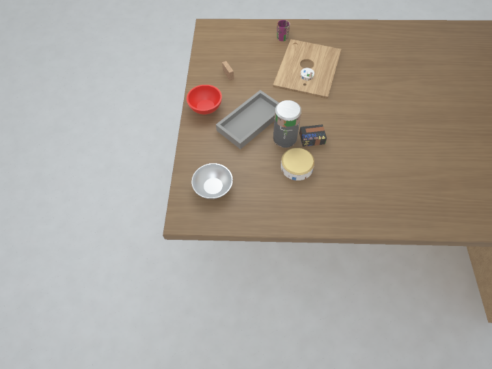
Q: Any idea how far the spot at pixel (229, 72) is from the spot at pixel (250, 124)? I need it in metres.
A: 0.196
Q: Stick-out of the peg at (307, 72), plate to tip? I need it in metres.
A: 0.012
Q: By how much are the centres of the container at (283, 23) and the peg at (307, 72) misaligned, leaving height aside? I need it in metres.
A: 0.202
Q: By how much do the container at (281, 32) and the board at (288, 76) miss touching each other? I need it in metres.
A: 0.013
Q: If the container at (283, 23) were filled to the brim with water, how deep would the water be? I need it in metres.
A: 0.050
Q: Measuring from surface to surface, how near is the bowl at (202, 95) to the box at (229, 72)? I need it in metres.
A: 0.081
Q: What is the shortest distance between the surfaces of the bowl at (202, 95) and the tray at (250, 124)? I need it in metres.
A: 0.036
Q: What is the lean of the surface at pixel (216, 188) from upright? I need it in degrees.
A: 89
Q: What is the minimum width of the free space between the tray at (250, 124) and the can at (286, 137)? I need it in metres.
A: 0.032
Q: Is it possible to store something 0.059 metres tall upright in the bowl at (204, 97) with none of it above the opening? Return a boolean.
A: False
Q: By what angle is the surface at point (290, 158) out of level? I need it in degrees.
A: 0
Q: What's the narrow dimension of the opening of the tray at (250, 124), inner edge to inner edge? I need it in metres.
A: 0.078
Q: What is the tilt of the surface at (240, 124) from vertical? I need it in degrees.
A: 90
